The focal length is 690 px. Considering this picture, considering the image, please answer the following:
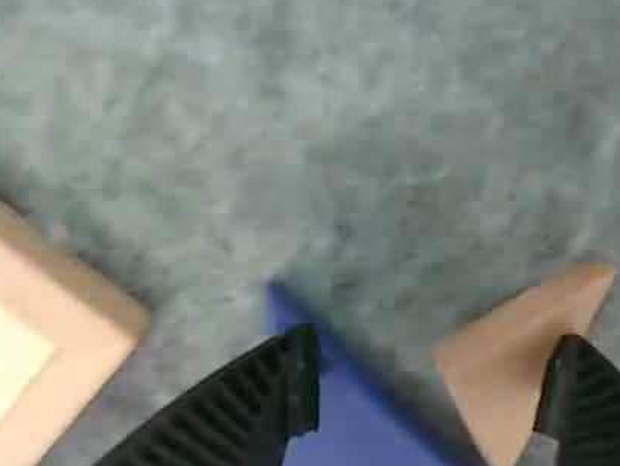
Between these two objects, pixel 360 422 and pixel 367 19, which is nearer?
pixel 367 19

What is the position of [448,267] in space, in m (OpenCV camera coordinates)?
(0.024, 0.006, 0.121)

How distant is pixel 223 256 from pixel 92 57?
3.9cm

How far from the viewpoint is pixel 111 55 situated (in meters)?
0.113

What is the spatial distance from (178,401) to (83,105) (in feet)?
0.167

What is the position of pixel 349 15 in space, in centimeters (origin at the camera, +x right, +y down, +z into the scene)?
(0.6, -3.4, 10.8)

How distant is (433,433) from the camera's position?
0.135 metres

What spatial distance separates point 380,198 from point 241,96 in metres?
0.029

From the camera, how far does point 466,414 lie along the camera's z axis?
0.402 ft

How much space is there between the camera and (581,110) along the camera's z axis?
0.360 ft

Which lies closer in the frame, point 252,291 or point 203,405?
point 203,405

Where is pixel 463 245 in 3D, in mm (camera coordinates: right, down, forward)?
(27, 2, 120)

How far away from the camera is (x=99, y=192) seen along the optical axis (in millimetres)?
121

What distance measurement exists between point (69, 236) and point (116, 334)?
0.064 feet

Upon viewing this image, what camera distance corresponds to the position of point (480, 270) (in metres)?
0.121

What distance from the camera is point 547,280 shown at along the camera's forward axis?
0.120 m

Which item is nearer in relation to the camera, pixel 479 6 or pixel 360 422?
pixel 479 6

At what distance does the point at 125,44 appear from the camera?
0.112 meters

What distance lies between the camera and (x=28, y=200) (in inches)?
4.82

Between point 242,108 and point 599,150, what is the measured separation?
0.059 meters

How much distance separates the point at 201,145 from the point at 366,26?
33 millimetres
